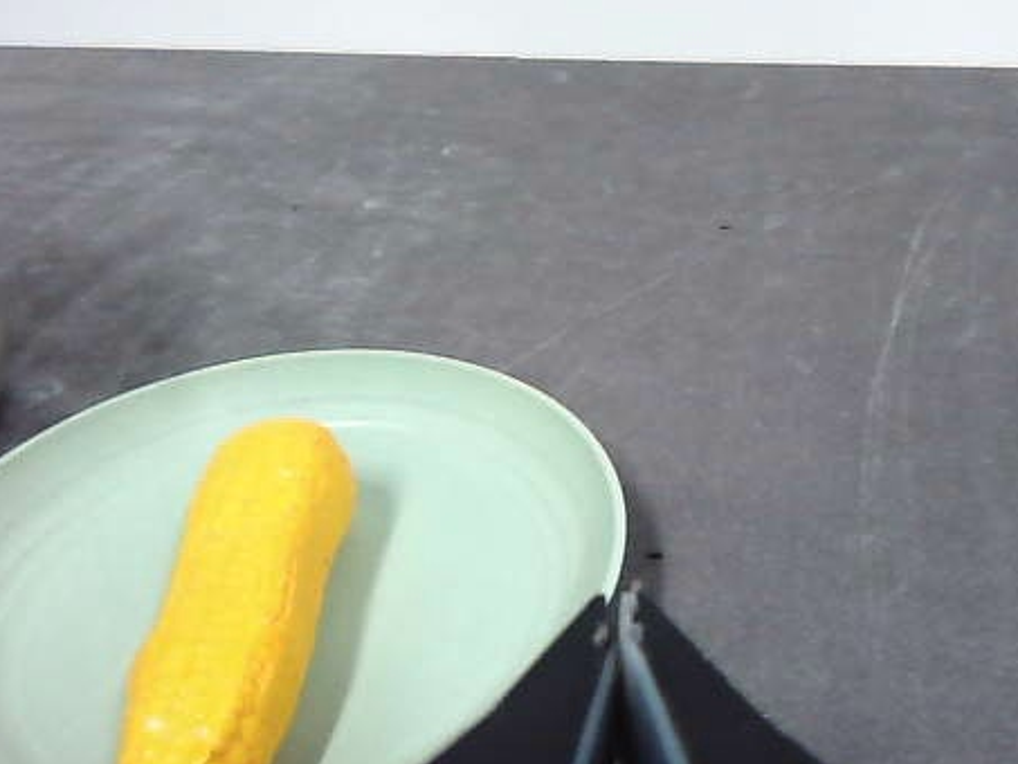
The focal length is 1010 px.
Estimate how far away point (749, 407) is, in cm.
37.3
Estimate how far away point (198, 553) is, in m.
0.260
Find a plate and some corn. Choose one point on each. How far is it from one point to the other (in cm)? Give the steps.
Plate: at (25, 589), depth: about 29.3 cm
Corn: at (214, 684), depth: about 22.7 cm
Gap across the image: about 8.1 cm
Depth gap = 29.3 - 22.7 = 6.6 cm
Total distance = sqrt(gap across the image^2 + depth gap^2) = sqrt(8.1^2 + 6.6^2) = 10.4 cm
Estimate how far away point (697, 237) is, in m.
0.494
